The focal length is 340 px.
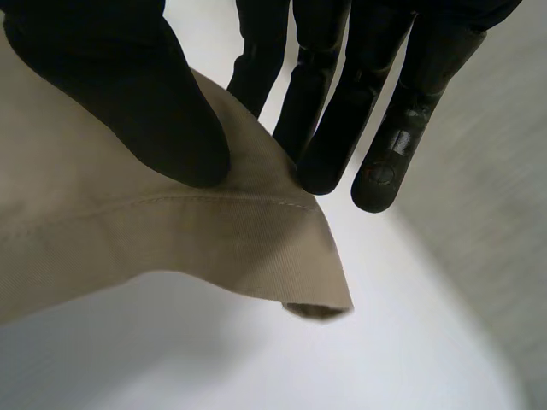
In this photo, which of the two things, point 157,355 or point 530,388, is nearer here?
point 157,355

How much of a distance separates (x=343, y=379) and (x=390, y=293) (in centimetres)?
19.6

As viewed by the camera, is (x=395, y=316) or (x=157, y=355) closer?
(x=157, y=355)

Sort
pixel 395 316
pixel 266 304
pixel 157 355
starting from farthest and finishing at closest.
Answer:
1. pixel 395 316
2. pixel 266 304
3. pixel 157 355

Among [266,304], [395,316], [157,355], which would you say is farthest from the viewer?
[395,316]

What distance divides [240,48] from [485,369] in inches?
27.61

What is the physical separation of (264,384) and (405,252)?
0.43m

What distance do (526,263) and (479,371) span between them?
189 millimetres

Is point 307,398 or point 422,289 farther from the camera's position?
point 422,289

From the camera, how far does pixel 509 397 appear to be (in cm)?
55.2

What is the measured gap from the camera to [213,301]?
10.03 inches

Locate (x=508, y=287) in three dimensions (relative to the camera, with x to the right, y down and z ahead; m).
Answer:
(0.379, 0.135, 0.529)

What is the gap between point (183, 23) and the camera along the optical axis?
0.52m

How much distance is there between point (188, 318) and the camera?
23.6 cm

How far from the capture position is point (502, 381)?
554 mm

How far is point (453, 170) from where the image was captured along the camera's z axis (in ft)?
1.79

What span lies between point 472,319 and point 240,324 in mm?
486

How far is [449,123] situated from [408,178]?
0.11 meters

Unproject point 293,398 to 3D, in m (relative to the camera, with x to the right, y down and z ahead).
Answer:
(0.018, 0.150, 0.256)

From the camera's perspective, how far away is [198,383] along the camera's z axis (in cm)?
21.6

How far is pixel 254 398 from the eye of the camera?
9.18 inches

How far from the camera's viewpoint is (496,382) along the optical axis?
21.94 inches

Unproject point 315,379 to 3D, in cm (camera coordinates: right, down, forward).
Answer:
(3.8, 15.0, 28.2)
